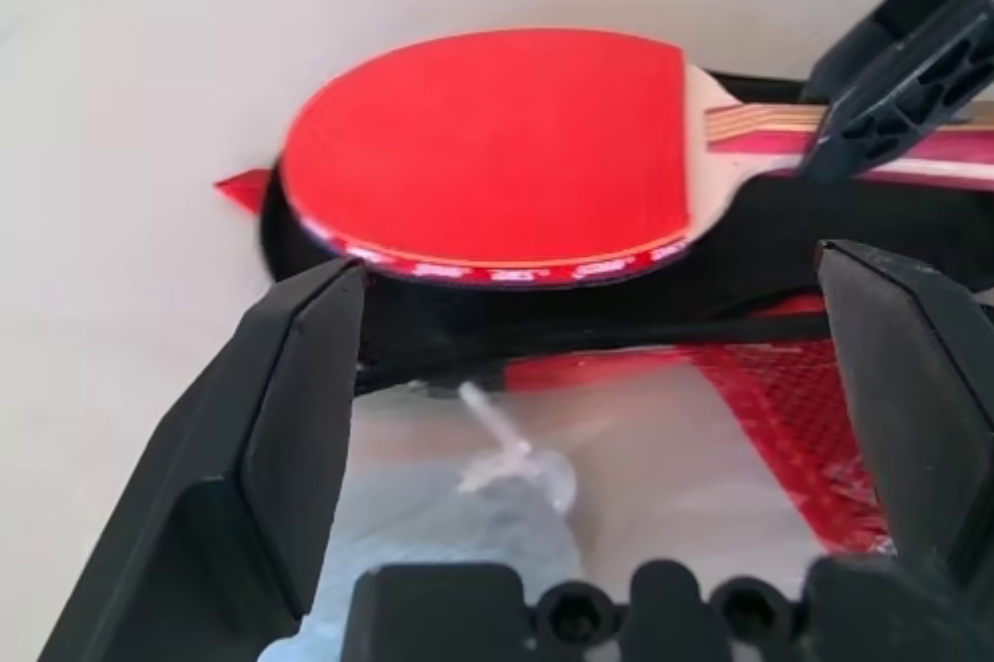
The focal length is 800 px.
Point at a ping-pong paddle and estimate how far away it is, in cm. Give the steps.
Pixel: (540, 155)
Edges: (287, 146), (790, 169)
Size in the image = sqrt((790 - 287)^2 + (169 - 146)^2) = 504 px
Real size ≈ 18.1 cm
Distance = focal length * real size / size in the image = 800 * 18.1 / 504 = 28.7 cm
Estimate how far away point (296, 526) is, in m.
0.089
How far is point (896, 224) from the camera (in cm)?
28.2
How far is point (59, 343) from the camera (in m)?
0.269
